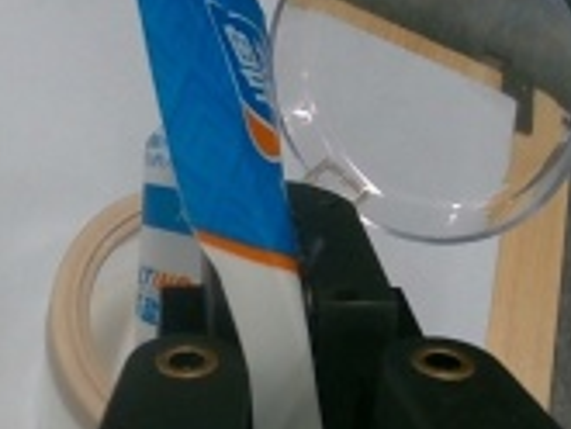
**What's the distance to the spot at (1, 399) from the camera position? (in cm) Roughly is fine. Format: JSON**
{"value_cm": 25}

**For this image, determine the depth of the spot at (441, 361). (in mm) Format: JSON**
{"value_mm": 81}

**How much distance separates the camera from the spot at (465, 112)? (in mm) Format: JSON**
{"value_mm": 400}

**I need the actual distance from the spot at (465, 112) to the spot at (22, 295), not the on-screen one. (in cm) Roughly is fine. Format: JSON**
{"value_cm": 24}

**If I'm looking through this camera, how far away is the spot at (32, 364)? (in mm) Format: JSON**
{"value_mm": 263}

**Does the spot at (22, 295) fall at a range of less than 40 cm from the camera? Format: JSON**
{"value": true}

